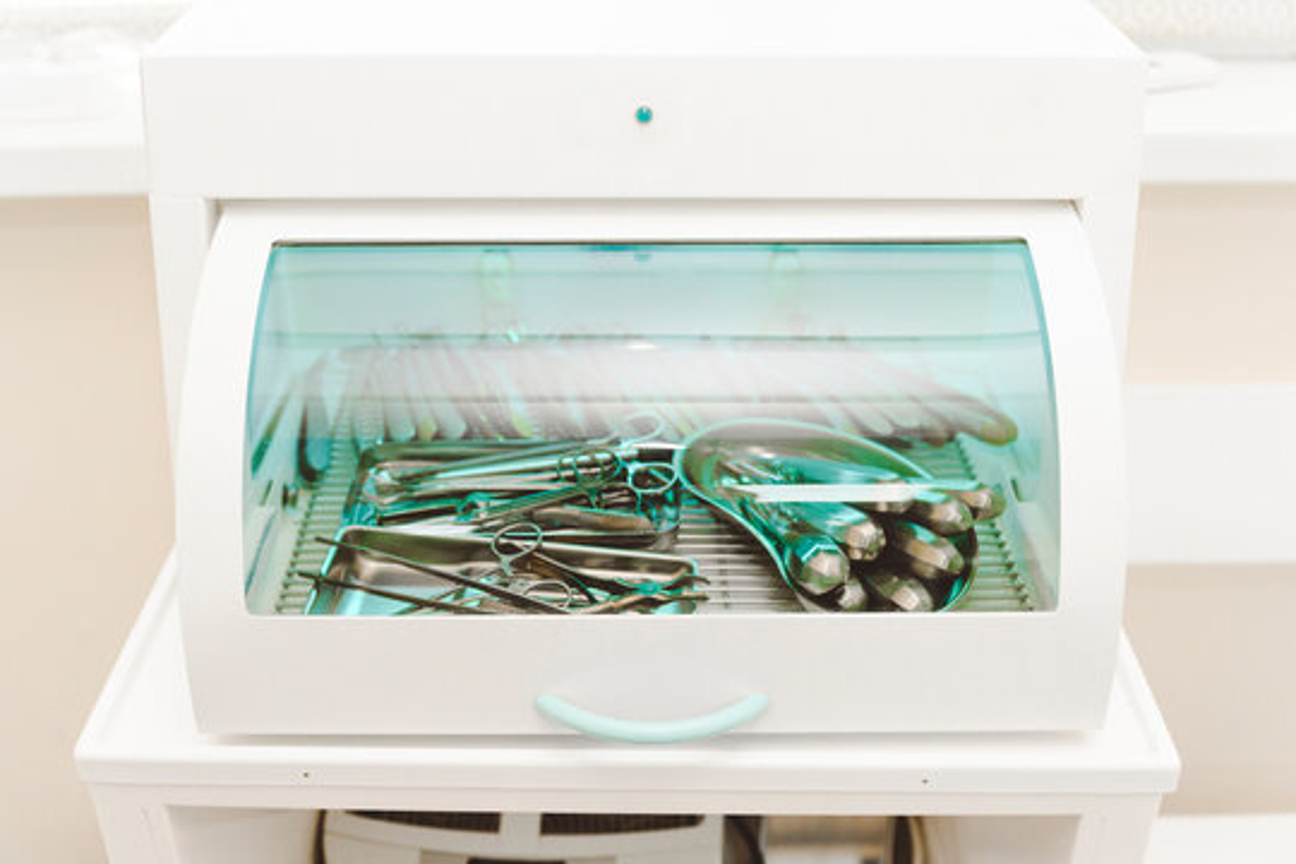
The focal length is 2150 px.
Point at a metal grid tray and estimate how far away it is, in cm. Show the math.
Position in the image: (699, 538)
Edges: (303, 531), (1016, 567)
Span in the image = √((1016 − 303)² + (567 − 531)²) = 714 px
Real span ≈ 44.4 cm
Distance = focal length × real span / span in the image = 2150 × 44.4 / 714 = 133.7 cm
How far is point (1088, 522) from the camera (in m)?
1.235
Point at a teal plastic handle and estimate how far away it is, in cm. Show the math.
Position in the image: (651, 728)
Edges: (536, 709), (764, 711)
Span in the image = √((764 − 536)² + (711 − 709)²) = 228 px
Real span ≈ 13.3 cm
Distance = focal length × real span / span in the image = 2150 × 13.3 / 228 = 125.4 cm
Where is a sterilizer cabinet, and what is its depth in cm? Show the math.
Position in the image: (654, 471)
Edges: (178, 478), (1114, 471)
Span in the image = √((1114 − 178)² + (478 − 471)²) = 936 px
Real span ≈ 57.8 cm
Distance = focal length × real span / span in the image = 2150 × 57.8 / 936 = 132.8 cm
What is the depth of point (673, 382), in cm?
135.4
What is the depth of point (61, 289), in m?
1.711
